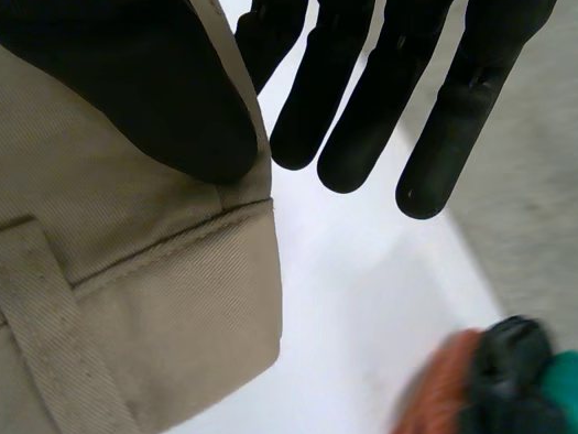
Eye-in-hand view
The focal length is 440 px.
(1) How far is the surface at column 336, row 316 from me, looking through this camera? I need it in cm. Number only.
Solution: 32.7
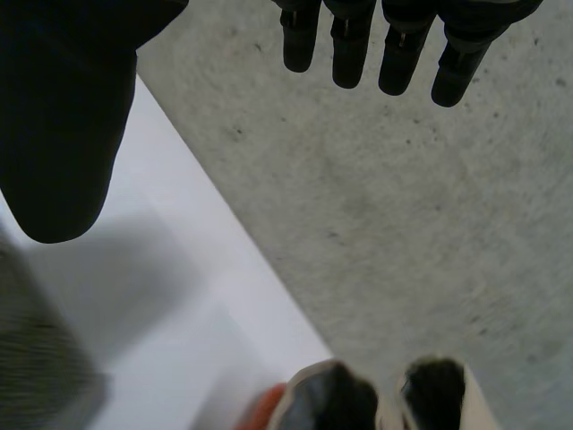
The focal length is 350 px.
(2) How far is the surface at column 286, row 245 from me, looking through this camera? I need it in cm. Number only.
Solution: 53.0
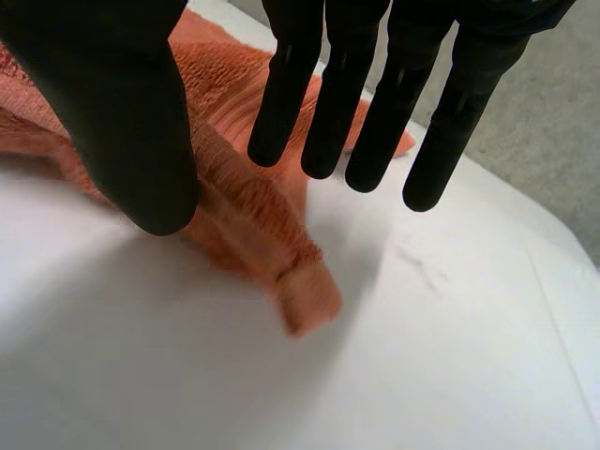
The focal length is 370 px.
(3) How far is the surface at column 275, row 365 from me, looking through this camera? I need it in cm. Number only.
Solution: 12.2
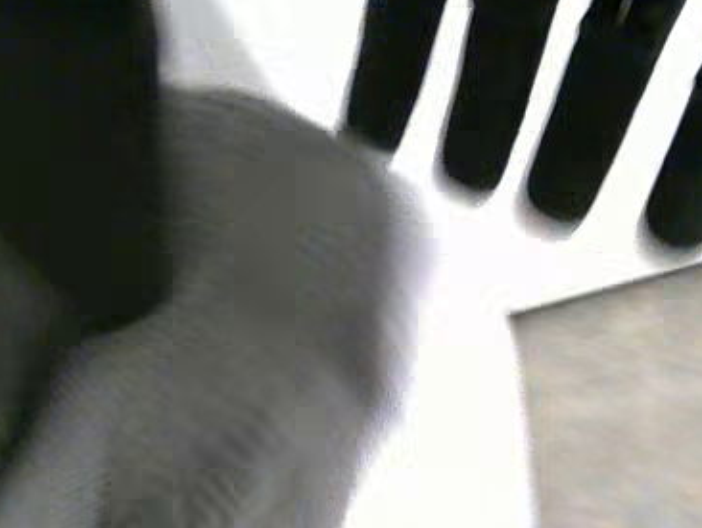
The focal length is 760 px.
(4) How far is the surface at column 516, row 338 from me, looking through this camera? I need it in cm. Number only.
Solution: 83.0
